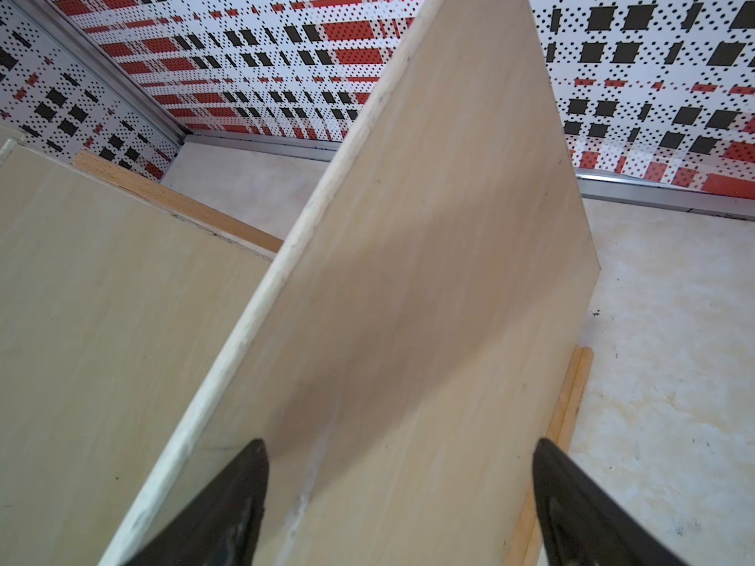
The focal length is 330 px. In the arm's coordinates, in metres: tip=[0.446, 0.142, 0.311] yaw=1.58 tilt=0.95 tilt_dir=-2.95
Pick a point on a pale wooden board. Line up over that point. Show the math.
Pale wooden board: at (84, 299)
Where the gripper would land: (433, 457)
Offset right in the picture: about -0.215 m
Offset up in the picture: about 0.082 m
Picture right, in the arm's axes = (cos(yaw), sin(yaw)) = (cos(1.58), sin(1.58)) = (-0.009, 1.000)
Picture up, in the arm's axes = (-sin(yaw), cos(yaw)) = (-1.000, -0.009)
Move = offset right * picture right + offset up * picture up = -0.215 * (-0.009, 1.000) + 0.082 * (-1.000, -0.009) = (-0.080, -0.216) m
Target = tip + move = (0.446, 0.142) + (-0.080, -0.216) = (0.366, -0.074) m
Length of the move = sqrt((-0.080)^2 + (-0.216)^2) = 0.230 m
Lined up already (within 0.02 m)? 0.230 >= 0.02, so no
